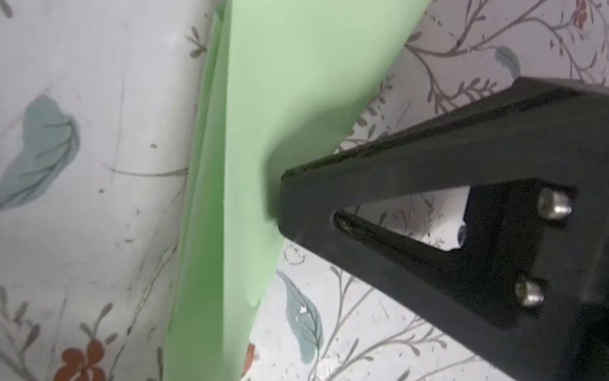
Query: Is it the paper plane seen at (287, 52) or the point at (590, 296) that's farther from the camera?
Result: The paper plane seen at (287, 52).
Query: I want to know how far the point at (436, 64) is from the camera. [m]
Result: Roughly 0.181 m.
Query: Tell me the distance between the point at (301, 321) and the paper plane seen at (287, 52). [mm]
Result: Roughly 78 mm.
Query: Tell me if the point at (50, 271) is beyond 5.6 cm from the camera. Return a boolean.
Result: True
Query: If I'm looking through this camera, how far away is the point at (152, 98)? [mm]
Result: Roughly 107 mm.
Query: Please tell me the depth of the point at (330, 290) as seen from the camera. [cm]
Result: Roughly 14.9 cm.
